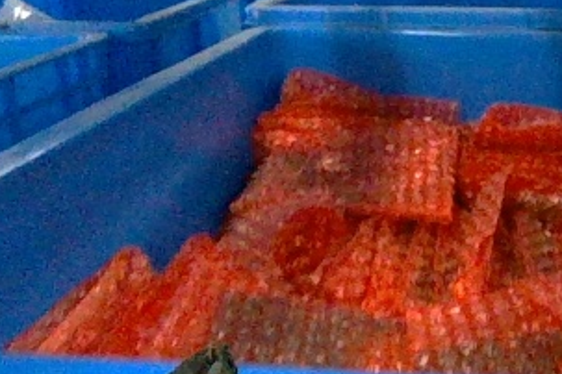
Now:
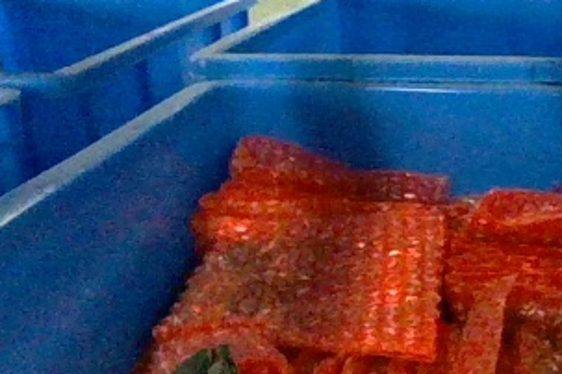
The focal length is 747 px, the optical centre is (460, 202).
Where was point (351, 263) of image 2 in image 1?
[383, 159]
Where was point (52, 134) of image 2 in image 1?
[129, 71]
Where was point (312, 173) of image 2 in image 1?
[348, 98]
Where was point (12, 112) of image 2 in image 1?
[100, 49]
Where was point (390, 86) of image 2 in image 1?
[411, 30]
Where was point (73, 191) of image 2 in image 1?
[176, 88]
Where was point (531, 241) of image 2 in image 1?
[526, 147]
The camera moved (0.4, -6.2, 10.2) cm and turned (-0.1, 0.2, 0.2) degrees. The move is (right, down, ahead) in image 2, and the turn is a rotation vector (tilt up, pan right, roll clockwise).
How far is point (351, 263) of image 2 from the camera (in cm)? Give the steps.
Same point in image 1: (383, 159)
Lens distortion: small
Corrected for the turn = (383, 159) rotated by (0.1, -0.2, -0.2) degrees = (380, 158)
Shift in y = 158 - 263 = -105 px
Pixels from centre = 158 - 202 = -44 px
Depth = (focal length * move down - pixels from centre * move ahead) / shift = (747 * (-6.2) - (-44) * 10.2) / (-105) = (-4631.4 - (-448.8)) / (-105) = -4182.6 / (-105) = 39.8 cm
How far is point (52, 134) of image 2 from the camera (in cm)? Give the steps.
Same point in image 1: (129, 71)
Lens distortion: small
Corrected for the turn = (129, 71) rotated by (0.1, -0.2, -0.2) degrees = (125, 71)
Shift in x = 125 - 52 = 73 px
Pixels from centre = 125 - 460 = -335 px
Depth = (focal length * move right - pixels from centre * move ahead) / shift = (747 * 0.4 - (-335) * 10.2) / 73 = (298.8 - (-3417)) / 73 = 3715.8 / 73 = 50.9 cm
